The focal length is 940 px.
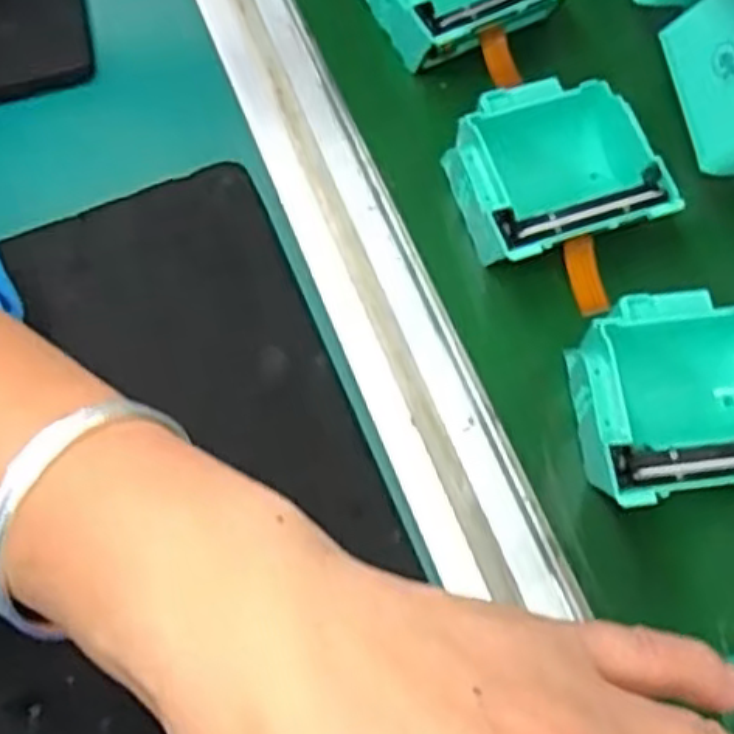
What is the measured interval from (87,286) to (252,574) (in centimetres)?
19.3

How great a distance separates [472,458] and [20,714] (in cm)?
17.2

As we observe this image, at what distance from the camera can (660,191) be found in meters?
0.352

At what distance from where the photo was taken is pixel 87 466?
9.36 inches

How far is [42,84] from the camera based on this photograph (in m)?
0.418

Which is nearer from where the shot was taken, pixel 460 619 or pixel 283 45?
pixel 460 619

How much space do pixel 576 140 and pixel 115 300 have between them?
0.645ft

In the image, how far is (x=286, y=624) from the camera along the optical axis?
21.1 centimetres

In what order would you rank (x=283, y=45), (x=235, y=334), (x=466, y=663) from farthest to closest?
(x=283, y=45)
(x=235, y=334)
(x=466, y=663)

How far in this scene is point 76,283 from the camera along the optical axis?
0.376 m

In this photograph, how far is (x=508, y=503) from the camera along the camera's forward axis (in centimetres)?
34.0

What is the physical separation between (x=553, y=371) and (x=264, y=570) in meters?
0.178

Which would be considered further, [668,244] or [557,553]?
[668,244]

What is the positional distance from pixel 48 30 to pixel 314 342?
0.641 feet

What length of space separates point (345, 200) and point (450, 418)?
0.107 m

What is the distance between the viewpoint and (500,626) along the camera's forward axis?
0.755 feet

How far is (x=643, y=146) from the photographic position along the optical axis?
1.257ft

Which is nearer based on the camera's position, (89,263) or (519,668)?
(519,668)

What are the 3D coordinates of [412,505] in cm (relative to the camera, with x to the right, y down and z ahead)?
(1.6, 4.9, 33.2)

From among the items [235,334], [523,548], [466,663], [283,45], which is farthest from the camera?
[283,45]

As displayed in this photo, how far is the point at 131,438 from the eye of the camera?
0.807 ft

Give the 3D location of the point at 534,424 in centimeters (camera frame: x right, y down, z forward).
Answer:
(6.5, 2.2, 35.8)

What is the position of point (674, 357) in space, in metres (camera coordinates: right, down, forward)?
(0.114, -0.003, 0.336)
